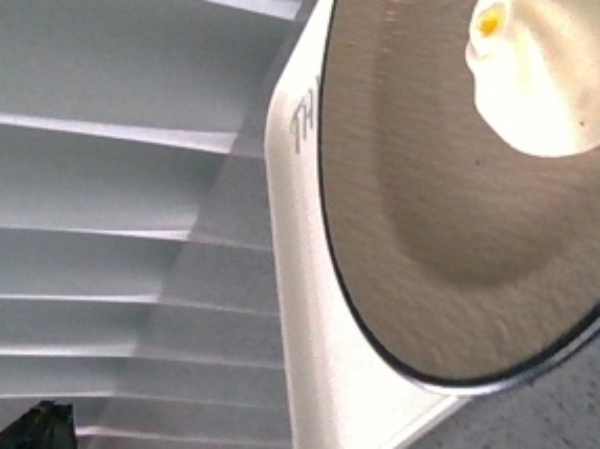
(1) Identify the one closer to the camera: the spot at pixel (489,378) or the spot at pixel (309,55).
Solution: Out of the spot at pixel (489,378) and the spot at pixel (309,55), closest to the camera is the spot at pixel (489,378).
(2) Give me the depth of the spot at pixel (483,322).
Solution: The depth of the spot at pixel (483,322) is 23.0 centimetres.
(3) which one is more distant the spot at pixel (267,49) or the spot at pixel (280,84)
Solution: Between the spot at pixel (267,49) and the spot at pixel (280,84), the greater distance from the camera belongs to the spot at pixel (267,49).
(4) For this image, determine the depth of the spot at pixel (38,76).
Solution: Seen from the camera, the spot at pixel (38,76) lies at a depth of 59.8 centimetres.
